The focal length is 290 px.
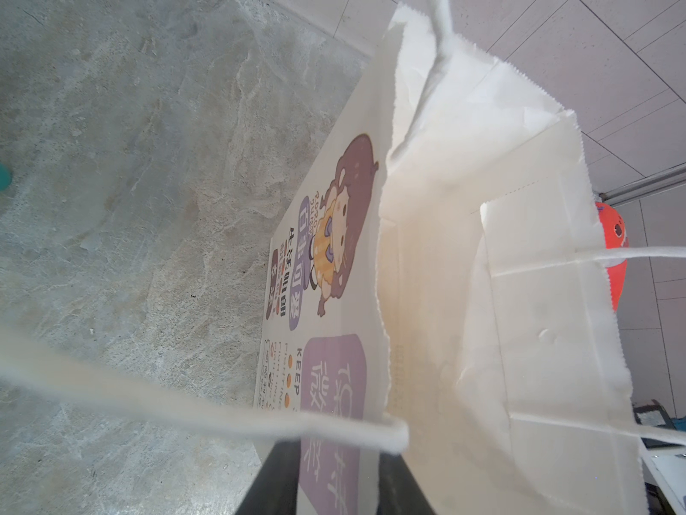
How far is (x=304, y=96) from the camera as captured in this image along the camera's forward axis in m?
0.422

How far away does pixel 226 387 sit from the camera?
0.961 feet

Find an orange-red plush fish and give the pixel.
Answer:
[612,240]

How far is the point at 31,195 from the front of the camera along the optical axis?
0.260 metres

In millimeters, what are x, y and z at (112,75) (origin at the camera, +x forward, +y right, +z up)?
(315, -250, 184)

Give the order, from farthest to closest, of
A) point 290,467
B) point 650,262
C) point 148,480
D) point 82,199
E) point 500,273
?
1. point 650,262
2. point 82,199
3. point 148,480
4. point 500,273
5. point 290,467

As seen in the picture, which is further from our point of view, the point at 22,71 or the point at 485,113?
the point at 22,71

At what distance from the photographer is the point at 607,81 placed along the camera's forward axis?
1.741ft

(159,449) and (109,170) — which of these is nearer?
(159,449)

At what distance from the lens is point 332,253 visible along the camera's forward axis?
0.415ft

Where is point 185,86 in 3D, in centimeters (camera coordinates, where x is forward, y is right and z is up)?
(34.9, -18.8, 19.1)

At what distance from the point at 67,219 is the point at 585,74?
2.551 ft

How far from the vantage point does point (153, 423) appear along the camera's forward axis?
25.4cm

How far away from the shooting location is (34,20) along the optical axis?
0.296 metres

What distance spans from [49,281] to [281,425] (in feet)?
0.982

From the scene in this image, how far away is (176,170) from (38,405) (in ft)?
0.776

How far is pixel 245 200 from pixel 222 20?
23.7 cm

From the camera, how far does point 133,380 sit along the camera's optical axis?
26.0 cm
